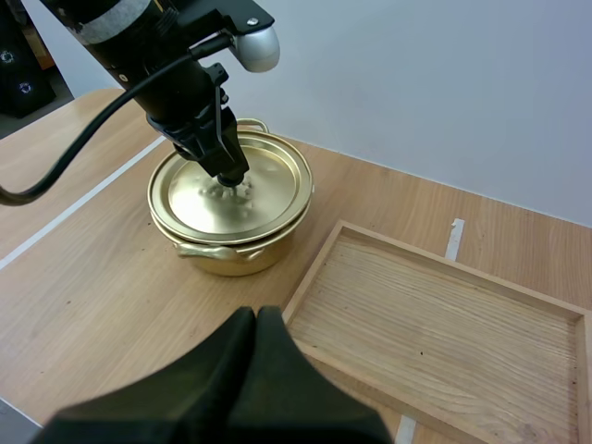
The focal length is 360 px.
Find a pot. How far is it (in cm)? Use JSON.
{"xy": [233, 231], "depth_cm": 33.6}
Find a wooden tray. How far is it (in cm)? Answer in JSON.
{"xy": [479, 356], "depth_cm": 32.3}
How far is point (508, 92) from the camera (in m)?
0.38
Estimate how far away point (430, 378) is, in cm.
31.0
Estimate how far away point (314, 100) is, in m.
0.50
